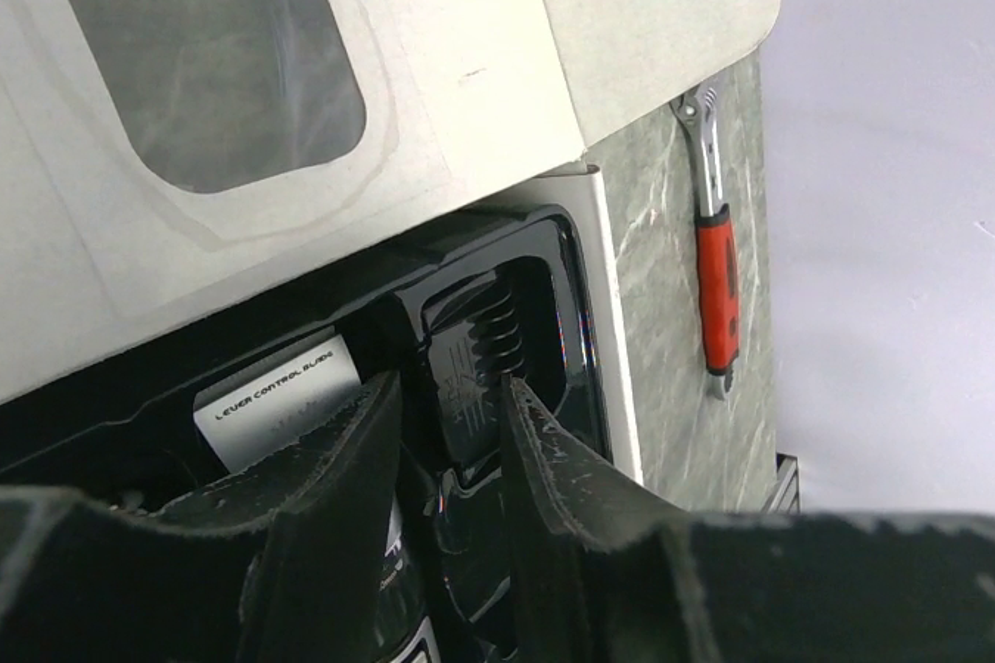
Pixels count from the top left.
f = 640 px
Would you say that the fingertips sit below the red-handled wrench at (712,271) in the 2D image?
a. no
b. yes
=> b.
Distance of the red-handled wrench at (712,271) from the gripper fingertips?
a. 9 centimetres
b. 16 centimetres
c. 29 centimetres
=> c.
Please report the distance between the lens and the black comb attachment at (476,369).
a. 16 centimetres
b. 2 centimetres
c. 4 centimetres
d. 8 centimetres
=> a.
